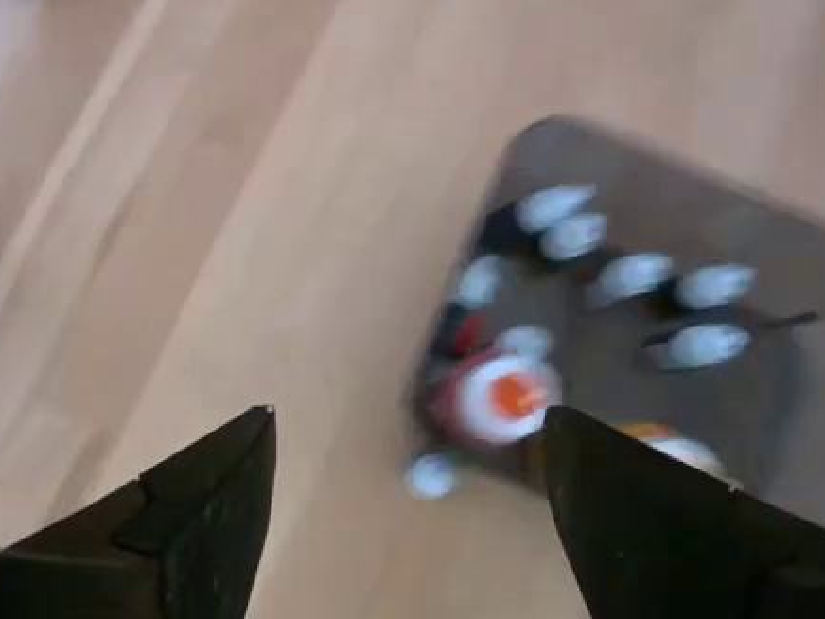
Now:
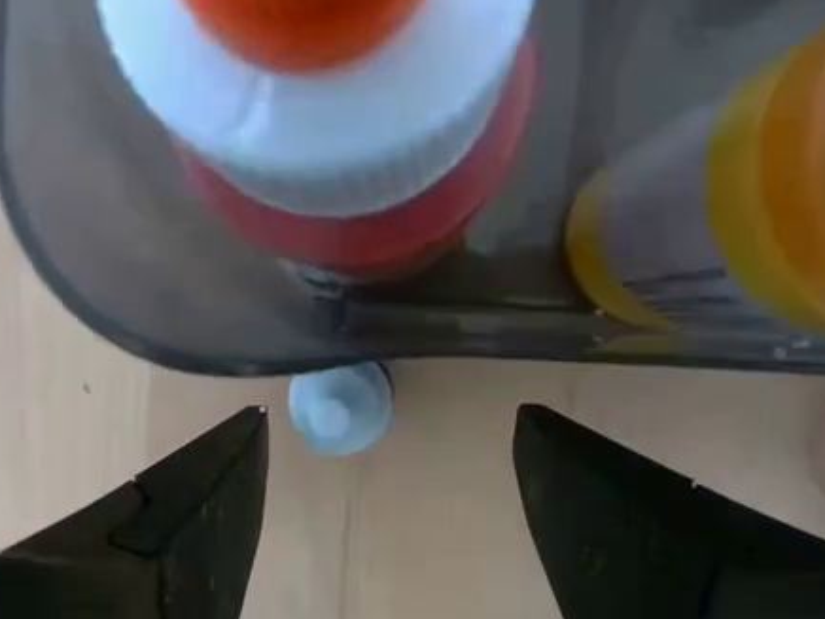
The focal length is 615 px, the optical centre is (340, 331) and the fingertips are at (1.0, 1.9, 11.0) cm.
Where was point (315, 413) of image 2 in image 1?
[419, 478]
